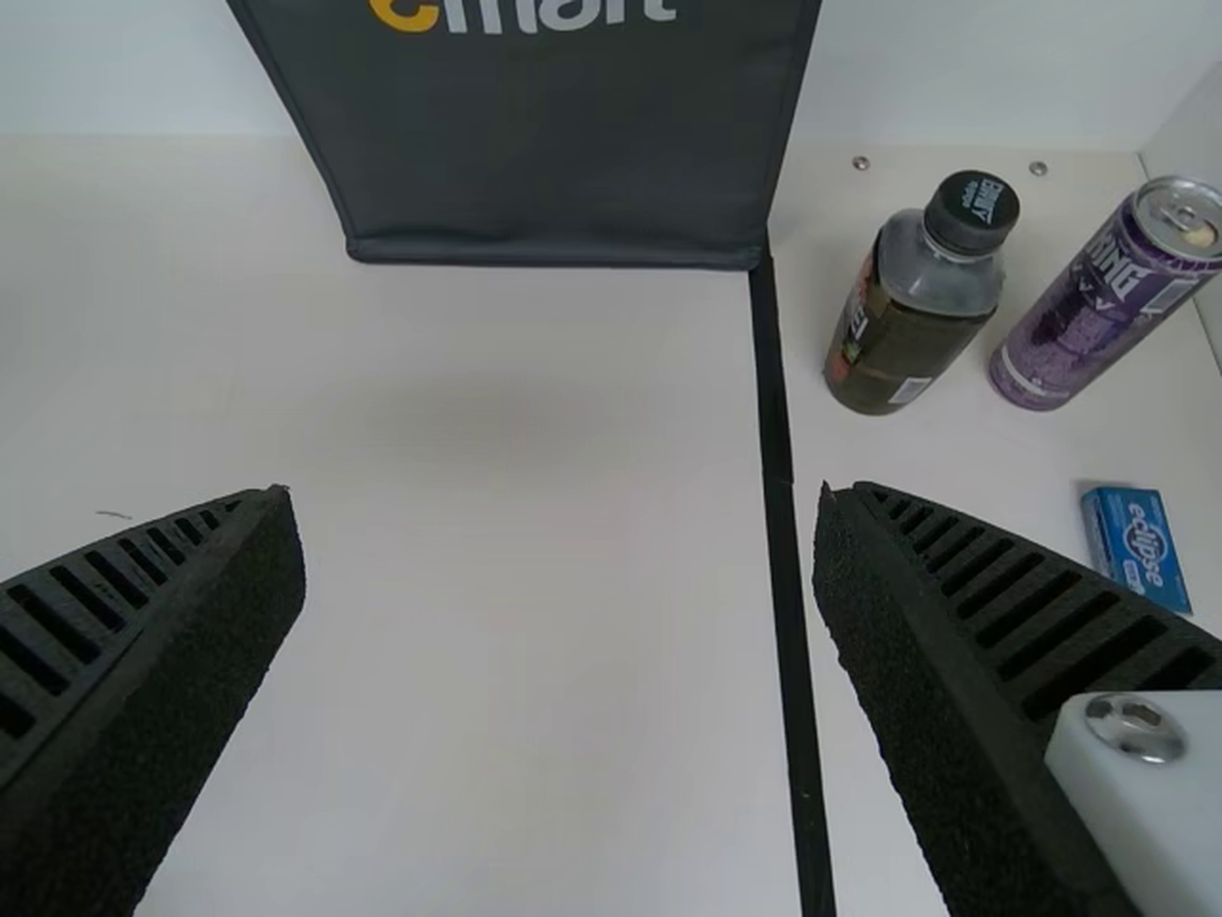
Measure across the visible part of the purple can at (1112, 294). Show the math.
Physical size ≈ 5.6 cm
Endpoints: (1076, 256), (1148, 333)
Size in the image = √((1148 − 1076)² + (333 − 256)²) = 105 px
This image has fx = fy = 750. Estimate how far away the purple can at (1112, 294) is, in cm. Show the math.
Distance from the camera = focal length × physical size / size in the image = 750 × 5.6 / 105 = 40.0 cm
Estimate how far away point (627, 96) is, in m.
0.413
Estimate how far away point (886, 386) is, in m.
0.451
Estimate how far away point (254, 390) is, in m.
0.495
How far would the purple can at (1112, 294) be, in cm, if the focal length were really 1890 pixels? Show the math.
Distance from the camera = focal length × physical size / size in the image = 1890 × 5.6 / 105 = 100.8 cm
